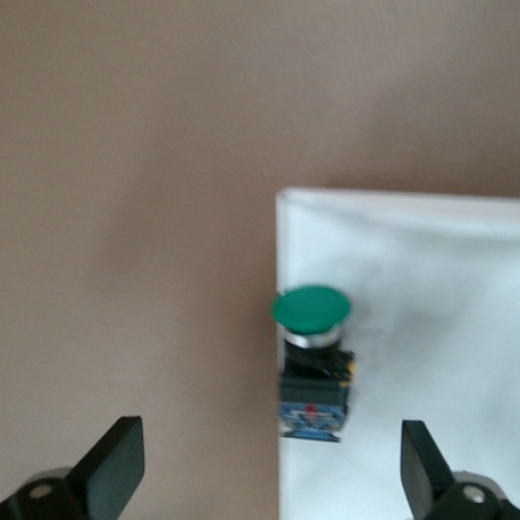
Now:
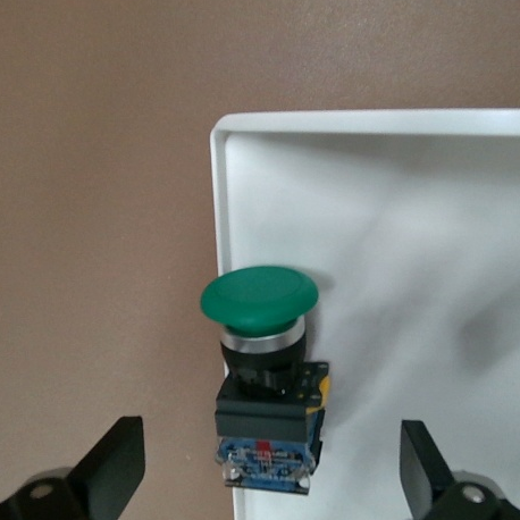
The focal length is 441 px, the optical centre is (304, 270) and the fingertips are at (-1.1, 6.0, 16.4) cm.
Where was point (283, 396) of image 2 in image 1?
[325, 374]
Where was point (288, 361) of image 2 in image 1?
[329, 351]
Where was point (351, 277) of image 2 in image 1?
[368, 293]
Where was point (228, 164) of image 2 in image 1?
[289, 218]
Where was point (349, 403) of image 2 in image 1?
[367, 380]
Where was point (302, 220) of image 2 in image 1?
[339, 255]
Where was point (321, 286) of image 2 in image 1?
[351, 301]
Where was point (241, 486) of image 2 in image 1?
[292, 436]
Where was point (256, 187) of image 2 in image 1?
[308, 234]
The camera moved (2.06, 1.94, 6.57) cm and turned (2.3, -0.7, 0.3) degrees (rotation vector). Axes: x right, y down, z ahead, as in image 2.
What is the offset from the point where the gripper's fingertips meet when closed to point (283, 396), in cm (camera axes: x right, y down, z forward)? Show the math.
In image 1: (325, 374)
Lens distortion: small
With the camera's turn undone = (325, 374) rotated by (-2.3, 0.7, -0.3) degrees = (331, 393)
Shift in x = 331 - 283 = 48 px
Pixels from centre = 331 - 304 = 27 px
Depth = (focal length * move right - pixels from centre * move ahead) / shift = (441 * 2.06 - 27 * 6.57) / 48 = (908.46 - 177.39) / 48 = 731.07 / 48 = 15.2 cm
Right of the camera = (x - centre x) * depth / focal length = (283 - 304) * 15.2 / 441 = -0.7 cm
Down from the camera = (y - centre y) * depth / focal length = (396 - 270) * 15.2 / 441 = 4.3 cm
From the fingertips = (right, down, depth) - fingertips = (-0.7, 4.3, 15.2) - (-1.1, 6.0, 16.4) = (0.4, -1.7, -1.2) cm
Would closing now pinch that exact spot? maybe
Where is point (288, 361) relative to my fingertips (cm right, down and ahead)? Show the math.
In image 1: (329, 351)
Lens distortion: small
With the camera's turn undone = (329, 351) rotated by (-2.3, 0.7, -0.3) degrees = (335, 369)
Shift in x = 335 - 288 = 47 px
Pixels from centre = 335 - 304 = 31 px
Depth = (focal length * move right - pixels from centre * move ahead) / shift = (441 * 2.06 - 31 * 6.57) / 47 = (908.46 - 203.67) / 47 = 704.79 / 47 = 15.0 cm
Right of the camera = (x - centre x) * depth / focal length = (288 - 304) * 15.0 / 441 = -0.5 cm
Down from the camera = (y - centre y) * depth / focal length = (361 - 270) * 15.0 / 441 = 3.1 cm
From the fingertips = (right, down, depth) - fingertips = (-0.5, 3.1, 15.0) - (-1.1, 6.0, 16.4) = (0.6, -2.9, -1.4) cm
Would closing now pinch that exact spot? no
